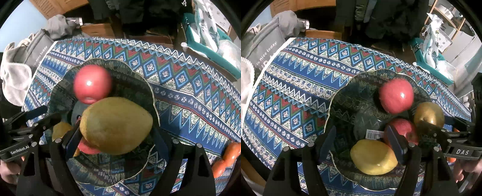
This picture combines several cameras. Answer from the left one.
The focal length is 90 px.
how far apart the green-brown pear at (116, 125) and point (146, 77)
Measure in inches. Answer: 5.0 inches
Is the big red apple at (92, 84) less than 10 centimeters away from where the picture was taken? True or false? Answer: false
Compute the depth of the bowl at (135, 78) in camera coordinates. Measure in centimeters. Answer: 14.0 centimeters
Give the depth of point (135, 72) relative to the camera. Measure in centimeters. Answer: 13.9 centimeters
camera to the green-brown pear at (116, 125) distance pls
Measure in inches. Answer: 3.6 inches
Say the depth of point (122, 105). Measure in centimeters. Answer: 10.2 centimeters
